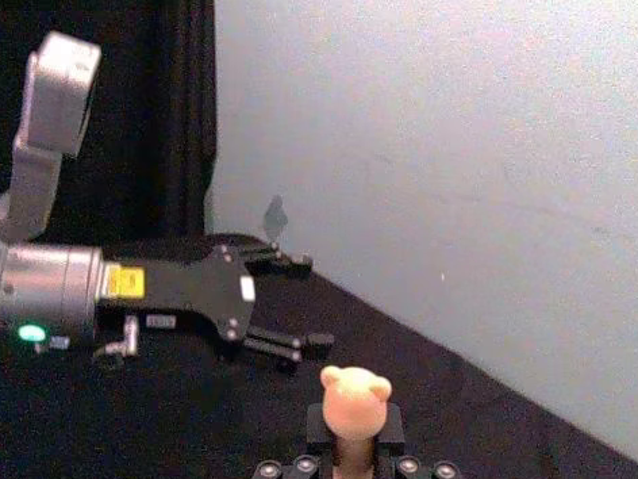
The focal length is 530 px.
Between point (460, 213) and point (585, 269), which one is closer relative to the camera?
point (585, 269)

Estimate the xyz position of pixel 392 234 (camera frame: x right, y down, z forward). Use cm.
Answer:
(8.9, -0.6, 64.3)

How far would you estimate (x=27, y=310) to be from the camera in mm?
305

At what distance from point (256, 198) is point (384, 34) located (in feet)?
1.189

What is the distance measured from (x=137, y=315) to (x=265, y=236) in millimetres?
541

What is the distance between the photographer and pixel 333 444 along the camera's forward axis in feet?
0.470

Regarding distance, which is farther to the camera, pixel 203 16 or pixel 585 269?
pixel 203 16

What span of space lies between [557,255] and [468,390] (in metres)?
0.152

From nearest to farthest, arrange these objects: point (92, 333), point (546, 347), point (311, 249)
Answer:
point (92, 333) → point (546, 347) → point (311, 249)

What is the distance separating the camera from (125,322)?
332 mm

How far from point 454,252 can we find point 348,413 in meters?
0.455

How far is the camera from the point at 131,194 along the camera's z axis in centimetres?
94.6

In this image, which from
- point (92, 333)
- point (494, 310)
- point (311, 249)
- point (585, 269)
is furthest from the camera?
point (311, 249)

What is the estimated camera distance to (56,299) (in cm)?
31.1

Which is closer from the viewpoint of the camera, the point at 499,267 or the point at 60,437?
the point at 60,437

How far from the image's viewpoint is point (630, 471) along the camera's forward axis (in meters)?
0.414

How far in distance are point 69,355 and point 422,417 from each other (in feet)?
1.091

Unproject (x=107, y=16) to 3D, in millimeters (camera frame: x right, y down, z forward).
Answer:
(-335, -352, 849)

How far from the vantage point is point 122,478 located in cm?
36.9

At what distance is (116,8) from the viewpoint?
0.855 meters

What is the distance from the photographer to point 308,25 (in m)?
0.718

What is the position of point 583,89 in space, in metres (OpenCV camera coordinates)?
(0.222, -0.126, 0.442)

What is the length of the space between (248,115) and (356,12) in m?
0.284
